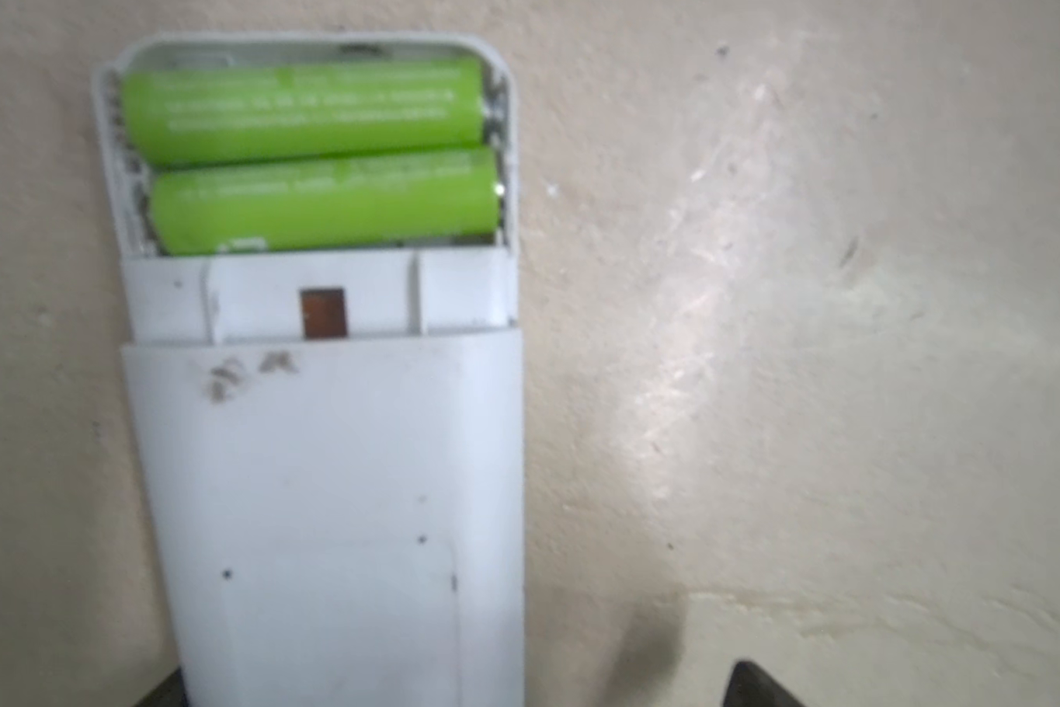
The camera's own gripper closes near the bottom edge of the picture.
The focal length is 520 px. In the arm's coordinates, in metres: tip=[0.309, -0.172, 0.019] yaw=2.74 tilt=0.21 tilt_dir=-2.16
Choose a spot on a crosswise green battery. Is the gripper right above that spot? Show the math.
Crosswise green battery: pixel (243, 113)
Where the gripper would land: (466, 695)
Offset right in the picture ~ -0.027 m
Offset up in the picture ~ 0.087 m
Picture right, in the arm's axes = (cos(yaw), sin(yaw)) = (cos(2.74), sin(2.74)) = (-0.920, 0.391)
Picture up, in the arm's axes = (-sin(yaw), cos(yaw)) = (-0.391, -0.920)
Move = offset right * picture right + offset up * picture up = -0.027 * (-0.920, 0.391) + 0.087 * (-0.391, -0.920) = (-0.009, -0.091) m
Target = tip + move = (0.309, -0.172) + (-0.009, -0.091) = (0.300, -0.263) m
Length of the move = sqrt((-0.009)**2 + (-0.091)**2) = 0.091 m
Lined up (within 0.02 m)? 0.091 >= 0.02, so no
